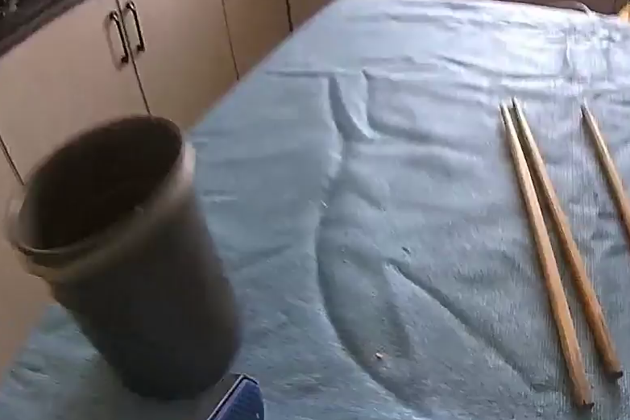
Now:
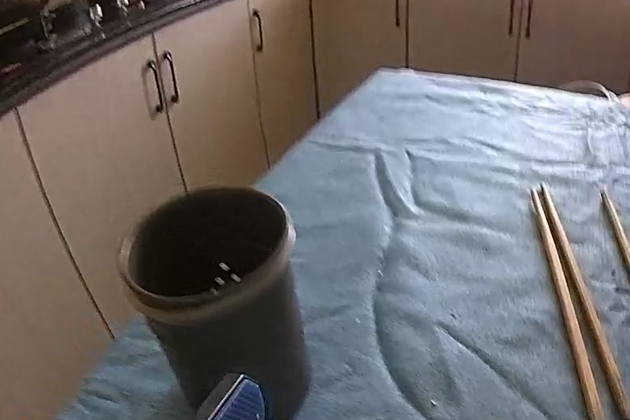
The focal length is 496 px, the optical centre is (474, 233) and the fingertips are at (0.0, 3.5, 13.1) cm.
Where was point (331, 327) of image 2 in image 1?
[267, 271]
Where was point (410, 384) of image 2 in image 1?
[353, 335]
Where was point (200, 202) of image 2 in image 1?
[99, 140]
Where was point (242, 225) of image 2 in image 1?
[144, 157]
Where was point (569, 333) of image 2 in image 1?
[544, 267]
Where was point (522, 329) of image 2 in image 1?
[487, 264]
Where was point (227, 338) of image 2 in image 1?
[125, 291]
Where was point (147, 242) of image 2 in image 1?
[42, 191]
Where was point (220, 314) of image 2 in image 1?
[101, 263]
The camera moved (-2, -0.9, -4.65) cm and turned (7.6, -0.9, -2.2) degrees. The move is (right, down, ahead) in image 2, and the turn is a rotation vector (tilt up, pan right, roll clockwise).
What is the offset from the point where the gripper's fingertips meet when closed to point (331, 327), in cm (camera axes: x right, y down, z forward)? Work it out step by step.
In image 1: (267, 271)
Lens distortion: too large to triangulate
Estimated depth ≈ 29.0 cm
Right of the camera ≈ -8.8 cm
Down from the camera ≈ 5.7 cm
From the fingertips = (right, down, depth) − fingertips = (-8.8, 5.7, 29.0) − (0.0, 3.5, 13.1) = (-8.8, 2.2, 15.9) cm
Between the fingers? no
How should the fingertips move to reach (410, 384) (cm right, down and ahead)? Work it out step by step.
In image 1: (353, 335)
Lens distortion: small
Corrected for the turn = (353, 335) rotated by (-7.6, 0.9, 2.2) degrees = (352, 401)
Disparity in x = 352 − 410 = -58 px
Pixels from centre = 352 − 474 = -122 px
Depth = (focal length × move right − pixels from centre × move ahead) ÷ disparity = (496 × (-2) − (-122) × (-4.65)) ÷ (-58) = (-992 − 567.3) ÷ (-58) = -1559.3 ÷ (-58) = 26.9 cm
Right of the camera ≈ -3.6 cm
Down from the camera ≈ 8.5 cm
From the fingertips = (right, down, depth) − fingertips = (-3.6, 8.5, 26.9) − (0.0, 3.5, 13.1) = (-3.6, 5.0, 13.8) cm
Between the fingers? no
